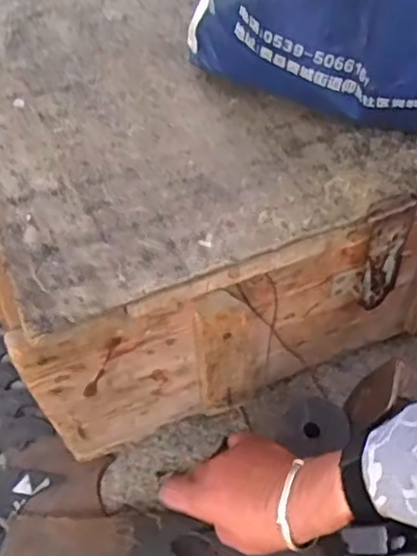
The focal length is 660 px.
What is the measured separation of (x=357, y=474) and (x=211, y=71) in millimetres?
301

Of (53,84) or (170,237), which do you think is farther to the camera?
(53,84)

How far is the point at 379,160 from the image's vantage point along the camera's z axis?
457 millimetres

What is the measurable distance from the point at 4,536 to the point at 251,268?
0.990 ft

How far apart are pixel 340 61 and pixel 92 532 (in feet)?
1.28

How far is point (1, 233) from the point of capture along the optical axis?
1.368ft

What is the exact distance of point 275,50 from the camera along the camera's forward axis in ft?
1.43

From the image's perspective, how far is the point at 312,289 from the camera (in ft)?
1.60

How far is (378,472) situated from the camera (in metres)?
0.36

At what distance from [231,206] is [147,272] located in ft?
0.24

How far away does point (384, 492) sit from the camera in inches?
13.96

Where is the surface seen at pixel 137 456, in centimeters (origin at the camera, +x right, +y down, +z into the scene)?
(-6.0, 15.5, 57.1)

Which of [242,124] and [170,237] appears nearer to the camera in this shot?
[170,237]

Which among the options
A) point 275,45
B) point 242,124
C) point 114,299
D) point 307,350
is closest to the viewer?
point 114,299

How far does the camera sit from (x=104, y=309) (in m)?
0.39

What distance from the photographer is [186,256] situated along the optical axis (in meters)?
0.41

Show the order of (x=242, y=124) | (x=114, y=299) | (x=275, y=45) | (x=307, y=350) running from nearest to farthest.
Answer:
(x=114, y=299) < (x=275, y=45) < (x=242, y=124) < (x=307, y=350)

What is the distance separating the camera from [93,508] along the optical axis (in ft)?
1.76

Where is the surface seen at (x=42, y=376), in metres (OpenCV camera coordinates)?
(-0.106, 0.065, 0.438)

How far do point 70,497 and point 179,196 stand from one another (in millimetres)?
273

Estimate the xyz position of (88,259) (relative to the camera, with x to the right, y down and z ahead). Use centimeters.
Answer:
(-7.0, -1.0, 40.8)

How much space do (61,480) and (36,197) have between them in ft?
0.82

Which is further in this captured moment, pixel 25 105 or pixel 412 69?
pixel 25 105
